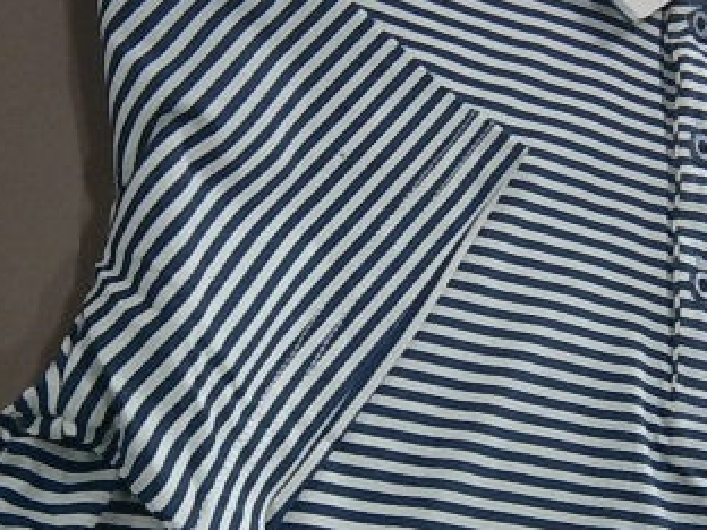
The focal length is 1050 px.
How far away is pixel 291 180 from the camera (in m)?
0.306

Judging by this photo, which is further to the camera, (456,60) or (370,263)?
(456,60)

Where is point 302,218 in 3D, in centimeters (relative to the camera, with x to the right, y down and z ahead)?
(-1.5, -1.3, 30.5)

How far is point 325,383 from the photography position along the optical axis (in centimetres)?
29.0

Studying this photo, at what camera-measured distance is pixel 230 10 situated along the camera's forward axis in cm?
30.8

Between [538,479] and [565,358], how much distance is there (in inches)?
1.57

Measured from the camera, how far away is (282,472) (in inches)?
10.92

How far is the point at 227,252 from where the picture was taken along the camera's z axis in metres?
0.283

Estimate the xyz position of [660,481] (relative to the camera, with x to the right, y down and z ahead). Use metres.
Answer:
(0.099, 0.069, 0.331)

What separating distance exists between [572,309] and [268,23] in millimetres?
127

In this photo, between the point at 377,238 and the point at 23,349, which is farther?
the point at 377,238

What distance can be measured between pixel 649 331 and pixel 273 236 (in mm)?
133

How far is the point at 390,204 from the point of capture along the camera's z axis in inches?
12.44

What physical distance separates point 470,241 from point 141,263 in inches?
4.15

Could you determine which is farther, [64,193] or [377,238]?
[377,238]

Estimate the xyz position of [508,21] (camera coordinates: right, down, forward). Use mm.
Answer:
(52, -81, 359)

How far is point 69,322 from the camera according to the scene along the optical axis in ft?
0.901

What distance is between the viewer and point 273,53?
313 mm

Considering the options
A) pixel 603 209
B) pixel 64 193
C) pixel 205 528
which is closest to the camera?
pixel 205 528

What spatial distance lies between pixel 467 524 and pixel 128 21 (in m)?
0.169

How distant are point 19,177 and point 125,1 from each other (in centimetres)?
5.7

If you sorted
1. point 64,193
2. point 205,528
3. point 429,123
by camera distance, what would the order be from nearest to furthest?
1. point 205,528
2. point 64,193
3. point 429,123

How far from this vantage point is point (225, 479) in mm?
264
